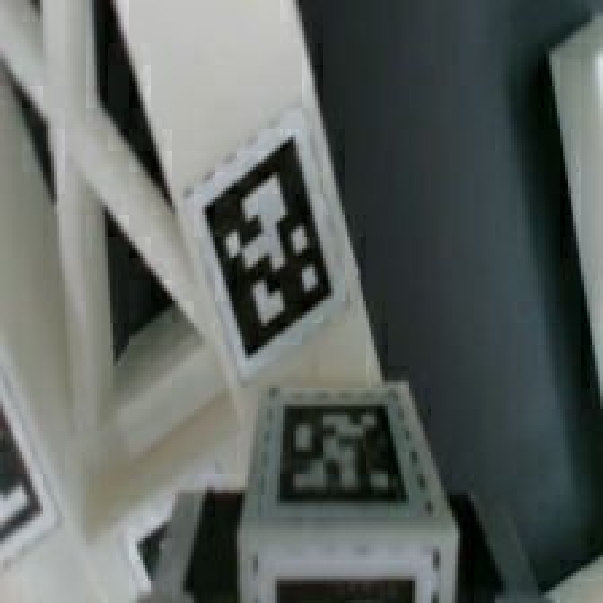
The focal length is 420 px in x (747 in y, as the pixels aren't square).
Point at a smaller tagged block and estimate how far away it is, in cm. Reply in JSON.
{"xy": [345, 502], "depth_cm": 6.3}
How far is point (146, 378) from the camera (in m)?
0.107
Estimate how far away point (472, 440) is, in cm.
20.6
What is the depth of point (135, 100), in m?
0.175
